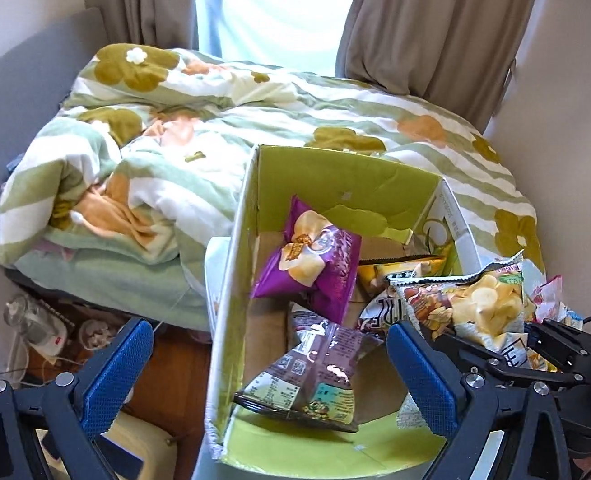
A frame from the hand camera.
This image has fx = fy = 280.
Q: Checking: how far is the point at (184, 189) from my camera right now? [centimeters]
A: approximately 47.9 cm
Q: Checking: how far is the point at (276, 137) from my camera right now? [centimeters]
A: approximately 79.8 cm
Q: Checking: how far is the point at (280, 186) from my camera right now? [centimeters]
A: approximately 33.3 cm
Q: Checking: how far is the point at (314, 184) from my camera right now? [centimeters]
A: approximately 34.0 cm
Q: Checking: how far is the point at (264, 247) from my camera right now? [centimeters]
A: approximately 36.0 cm
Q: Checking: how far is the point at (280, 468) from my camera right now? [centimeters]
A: approximately 13.6 cm
